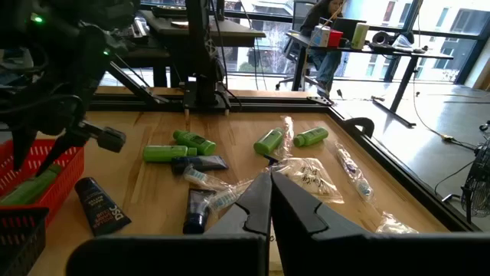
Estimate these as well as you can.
Q1. Should the operator aim the camera further left or right to frame the white packet at <392, 226> in the middle?
A1. Right

Q2. Suppose the arm on whichever side of the frame is closer handles the white packet at <392, 226>. Is that the right-side arm?
A2. Yes

